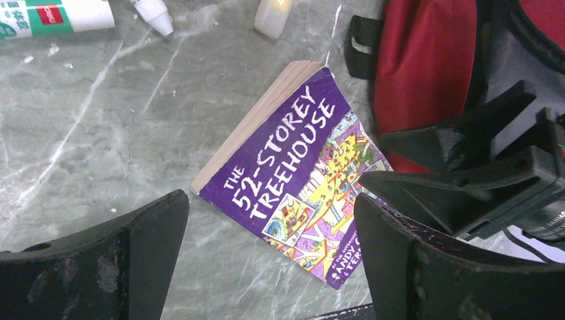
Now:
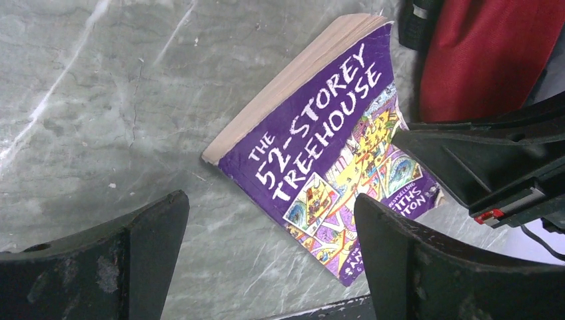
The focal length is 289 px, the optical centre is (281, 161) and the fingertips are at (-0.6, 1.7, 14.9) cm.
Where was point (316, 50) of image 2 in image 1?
[272, 93]
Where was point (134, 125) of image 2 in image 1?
[129, 160]
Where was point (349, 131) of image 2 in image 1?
[315, 156]
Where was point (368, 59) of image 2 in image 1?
[317, 96]
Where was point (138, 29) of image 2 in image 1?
[128, 88]
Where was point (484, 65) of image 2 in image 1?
[422, 85]
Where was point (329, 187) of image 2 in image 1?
[304, 204]
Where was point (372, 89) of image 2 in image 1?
[329, 119]
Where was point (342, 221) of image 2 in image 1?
[322, 232]
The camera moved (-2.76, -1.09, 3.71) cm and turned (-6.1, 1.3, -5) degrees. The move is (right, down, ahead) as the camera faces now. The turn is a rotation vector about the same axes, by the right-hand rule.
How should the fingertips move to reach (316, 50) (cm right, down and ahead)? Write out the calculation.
In image 1: (272, 93)
Lens distortion: small
Without the rotation = (272, 93) rotated by (6.1, -1.3, 5) degrees = (273, 59)
Parallax in x = 273 - 316 = -43 px
Pixels from centre = 273 - 281 = -8 px
Depth = (focal length · move right - pixels from centre · move ahead) / parallax = (289 · (-2.76) - (-8) · 3.71) / (-43) = (-797.64 - (-29.68)) / (-43) = -767.96 / (-43) = 17.9 cm
Right of the camera = (x - centre x) · depth / focal length = (316 - 281) · 17.9 / 289 = 2.2 cm
Down from the camera = (y - centre y) · depth / focal length = (50 - 161) · 17.9 / 289 = -6.9 cm
Offset = (right, down, depth) - fingertips = (2.2, -6.9, 17.9) - (-0.6, 1.7, 14.9) = (2.8, -8.6, 3.0) cm
Is that point where the fingertips would close? no
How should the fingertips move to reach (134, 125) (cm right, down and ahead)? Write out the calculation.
In image 1: (129, 160)
Lens distortion: small
Without the rotation = (129, 160) rotated by (6.1, -1.3, 5) degrees = (121, 115)
Parallax in x = 121 - 134 = -13 px
Pixels from centre = 121 - 281 = -160 px
Depth = (focal length · move right - pixels from centre · move ahead) / parallax = (289 · (-2.76) - (-160) · 3.71) / (-13) = (-797.64 - (-593.6)) / (-13) = -204.04 / (-13) = 15.7 cm
Right of the camera = (x - centre x) · depth / focal length = (134 - 281) · 15.7 / 289 = -8.0 cm
Down from the camera = (y - centre y) · depth / focal length = (125 - 161) · 15.7 / 289 = -2.0 cm
Offset = (right, down, depth) - fingertips = (-8.0, -2.0, 15.7) - (-0.6, 1.7, 14.9) = (-7.4, -3.7, 0.8) cm
Is that point where the fingertips would close? no
